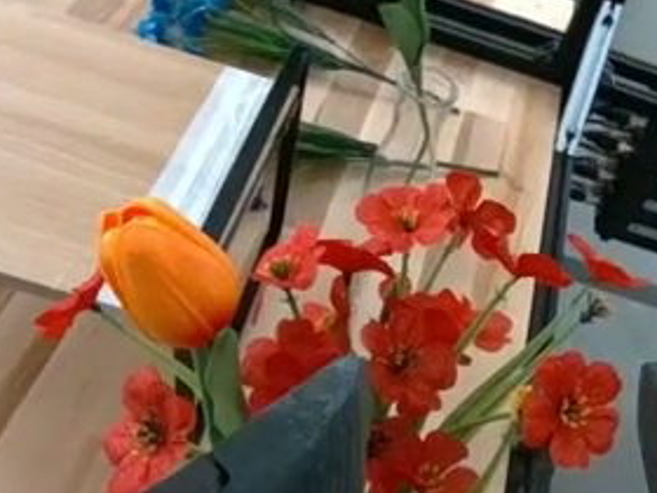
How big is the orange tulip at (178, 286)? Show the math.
Real size ≈ 4.5 cm
Edges: (105, 213), (221, 329)
Apparent size = √((221 - 105)² + (329 - 213)²) = 164 px
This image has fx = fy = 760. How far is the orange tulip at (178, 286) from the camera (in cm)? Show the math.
Depth = focal length × real size / apparent size = 760 × 4.5 / 164 = 20.9 cm
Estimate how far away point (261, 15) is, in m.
0.764
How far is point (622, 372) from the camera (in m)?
1.636
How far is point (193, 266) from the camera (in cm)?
20.8
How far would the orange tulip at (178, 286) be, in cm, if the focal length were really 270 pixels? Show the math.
Depth = focal length × real size / apparent size = 270 × 4.5 / 164 = 7.4 cm
